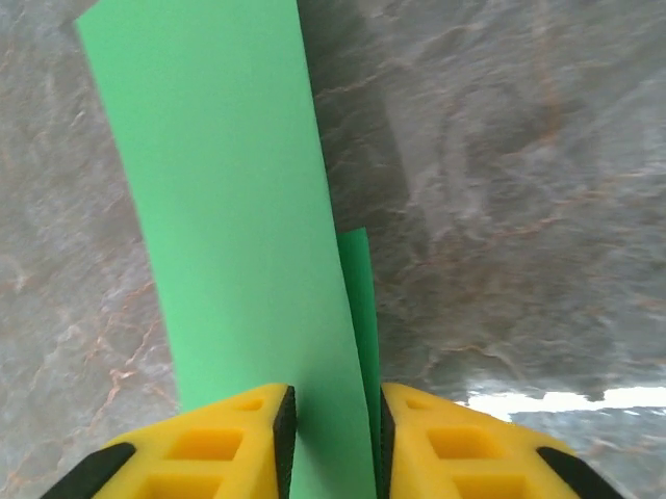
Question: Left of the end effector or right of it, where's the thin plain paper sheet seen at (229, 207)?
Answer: Left.

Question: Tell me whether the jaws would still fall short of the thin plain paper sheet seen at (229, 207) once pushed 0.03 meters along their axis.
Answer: Yes.

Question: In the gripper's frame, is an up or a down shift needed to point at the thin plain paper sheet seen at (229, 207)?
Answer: Up.

